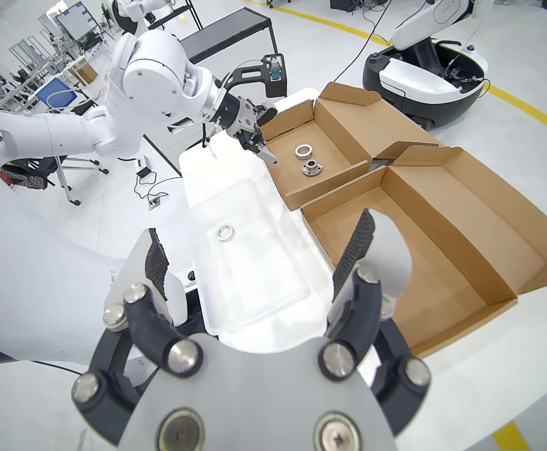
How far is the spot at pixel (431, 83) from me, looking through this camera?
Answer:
About 115.3 cm from the camera.
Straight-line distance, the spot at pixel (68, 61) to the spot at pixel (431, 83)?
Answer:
Just about 569.9 cm.
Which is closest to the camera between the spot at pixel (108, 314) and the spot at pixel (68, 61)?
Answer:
The closer one is the spot at pixel (108, 314).
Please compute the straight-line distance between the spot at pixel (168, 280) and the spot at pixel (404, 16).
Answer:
I'd say 362.1 cm.
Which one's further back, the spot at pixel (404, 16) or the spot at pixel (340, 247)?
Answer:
Looks like the spot at pixel (404, 16).
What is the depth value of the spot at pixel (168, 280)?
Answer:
Its depth is about 53.9 cm.
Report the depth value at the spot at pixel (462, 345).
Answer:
Roughly 31.0 cm.
